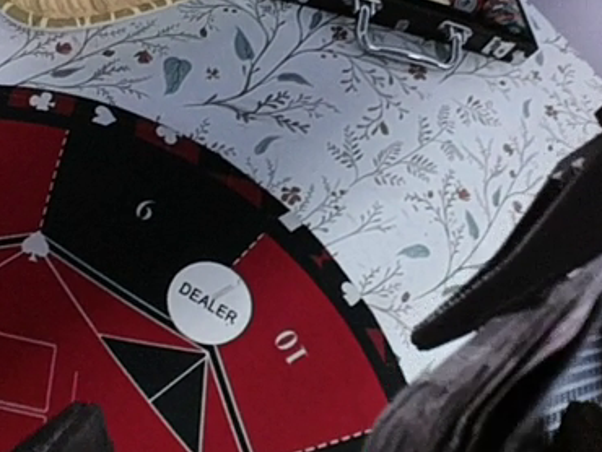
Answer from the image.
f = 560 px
Q: From where the camera sits, does the point at (396, 339) lie nearer than the point at (140, 329)?
A: No.
Q: From where the camera sits, does the point at (436, 407) lie nearer than the point at (290, 221)?
A: Yes.
Q: In the actual world, the point at (140, 329) is how far from the point at (443, 228)?
A: 22.2 centimetres.
